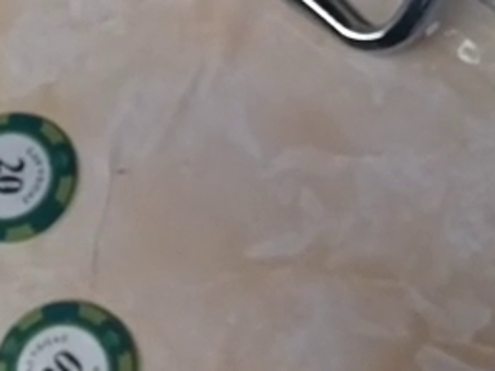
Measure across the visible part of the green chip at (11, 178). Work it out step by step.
Actual size: about 3.9 cm
Edge pixels: (11, 115), (11, 241)
Apparent size = 241 - 115 = 126 px
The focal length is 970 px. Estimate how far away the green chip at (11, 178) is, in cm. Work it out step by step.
Distance = focal length * actual size / apparent size = 970 * 3.9 / 126 = 30.0 cm
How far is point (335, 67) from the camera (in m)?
0.291
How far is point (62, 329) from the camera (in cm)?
27.0
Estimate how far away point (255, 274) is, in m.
0.273
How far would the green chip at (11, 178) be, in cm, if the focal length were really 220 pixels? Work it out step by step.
Distance = focal length * actual size / apparent size = 220 * 3.9 / 126 = 6.8 cm
